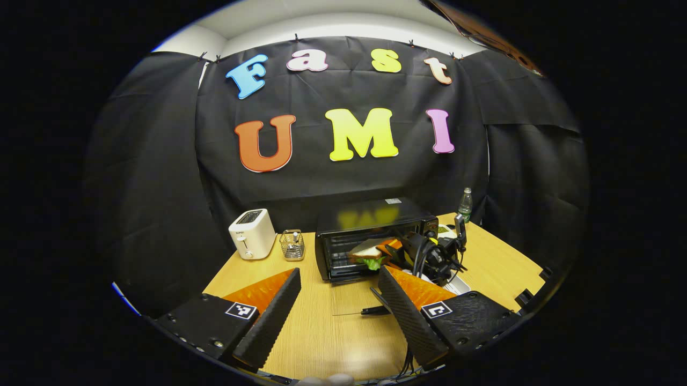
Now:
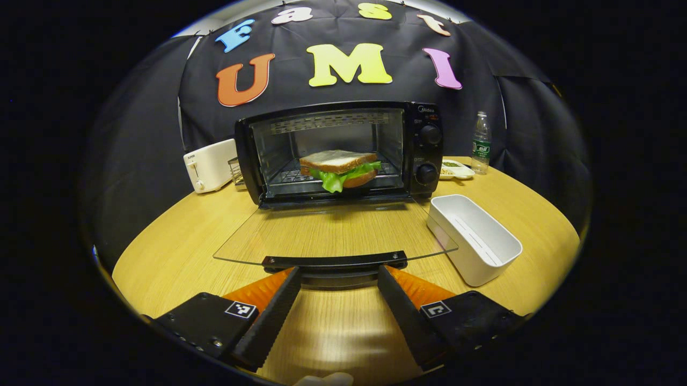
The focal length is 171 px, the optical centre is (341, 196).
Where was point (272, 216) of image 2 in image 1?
[335, 284]
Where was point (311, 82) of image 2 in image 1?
[332, 157]
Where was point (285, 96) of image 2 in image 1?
[309, 169]
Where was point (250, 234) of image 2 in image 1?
[329, 298]
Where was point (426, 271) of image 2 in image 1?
hidden
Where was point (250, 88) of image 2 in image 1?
[274, 155]
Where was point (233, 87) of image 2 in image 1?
[255, 150]
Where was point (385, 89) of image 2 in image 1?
[392, 163]
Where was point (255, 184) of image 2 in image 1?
[326, 268]
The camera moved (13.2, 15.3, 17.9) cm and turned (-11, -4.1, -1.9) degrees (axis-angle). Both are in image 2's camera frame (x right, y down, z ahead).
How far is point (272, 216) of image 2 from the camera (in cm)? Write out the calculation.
Same point in image 1: (335, 284)
Lens distortion: too large to triangulate
Depth ≈ 28.5 cm
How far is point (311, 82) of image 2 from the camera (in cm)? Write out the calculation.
Same point in image 1: (332, 157)
Lens distortion: too large to triangulate
Depth ≈ 50.0 cm
